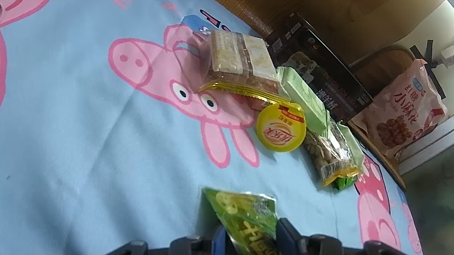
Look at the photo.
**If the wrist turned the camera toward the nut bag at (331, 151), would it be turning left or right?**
Right.

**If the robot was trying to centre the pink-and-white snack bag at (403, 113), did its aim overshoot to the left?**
Yes.

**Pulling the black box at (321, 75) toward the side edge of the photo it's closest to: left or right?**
Right.

